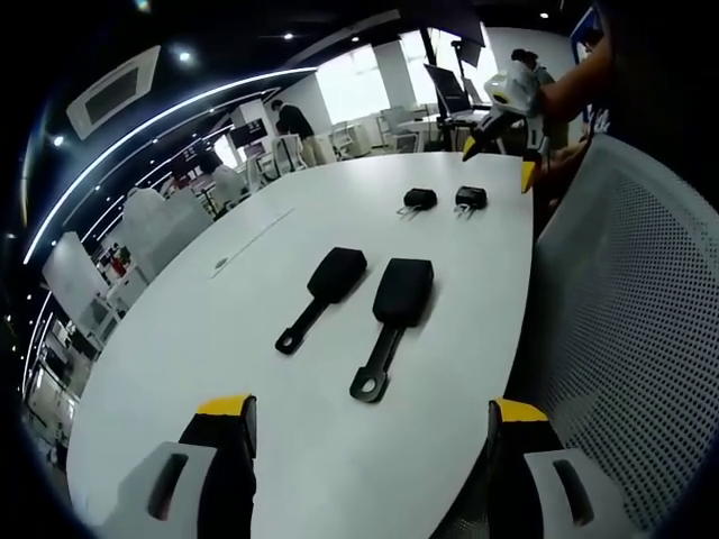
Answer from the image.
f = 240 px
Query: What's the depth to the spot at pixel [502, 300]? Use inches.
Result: I'd say 8.6 in.
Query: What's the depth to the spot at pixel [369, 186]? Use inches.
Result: I'd say 20.8 in.
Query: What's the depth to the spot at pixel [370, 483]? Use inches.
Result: I'd say 5.2 in.
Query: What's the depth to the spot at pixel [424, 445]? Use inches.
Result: I'd say 5.7 in.
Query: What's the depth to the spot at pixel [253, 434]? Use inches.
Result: I'd say 3.1 in.
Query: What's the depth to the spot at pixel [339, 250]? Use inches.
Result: I'd say 11.8 in.
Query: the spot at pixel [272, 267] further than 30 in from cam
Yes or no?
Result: no
